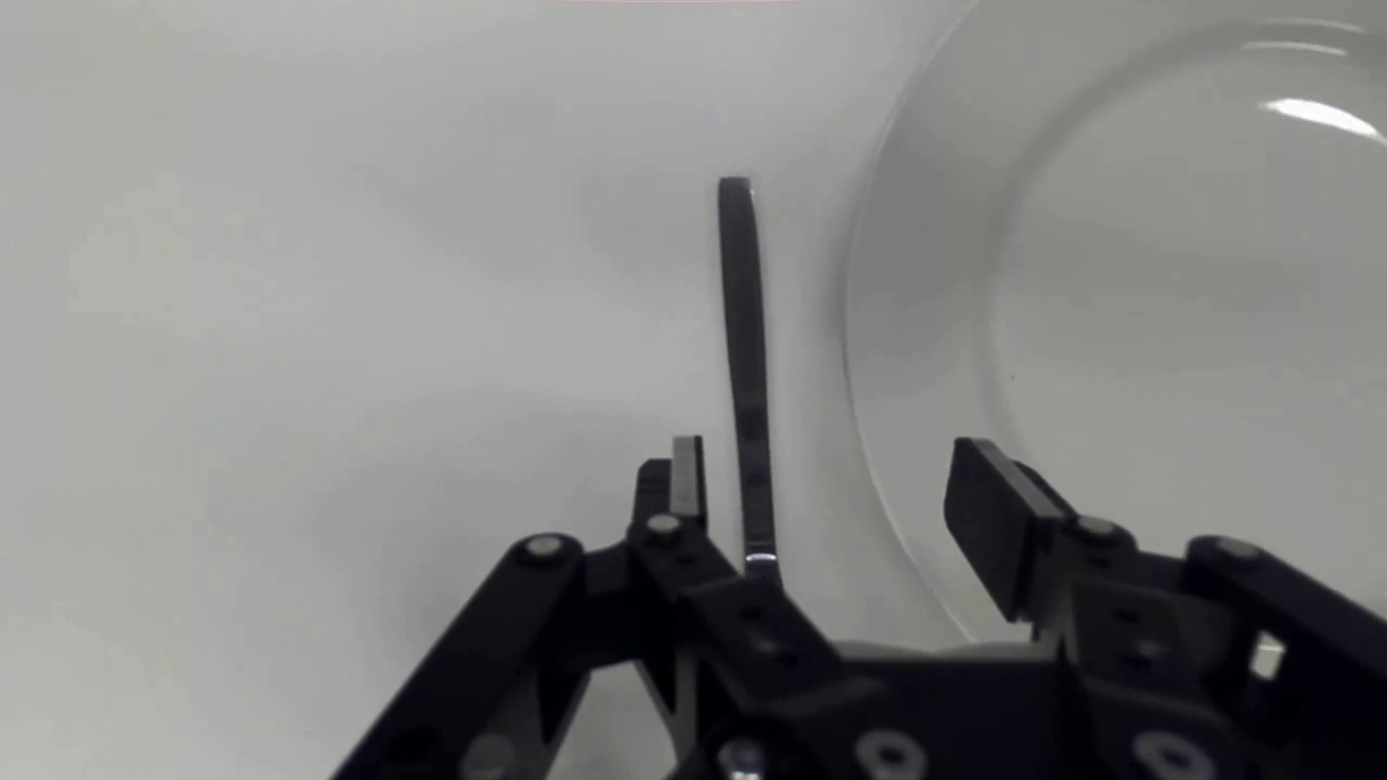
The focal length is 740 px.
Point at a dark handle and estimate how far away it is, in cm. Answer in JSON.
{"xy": [747, 336], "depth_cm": 22.2}
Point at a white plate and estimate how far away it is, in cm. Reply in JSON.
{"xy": [932, 271], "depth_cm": 20.6}
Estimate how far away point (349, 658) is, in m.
0.219
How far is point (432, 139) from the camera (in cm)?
22.8
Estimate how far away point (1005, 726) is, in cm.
8.0
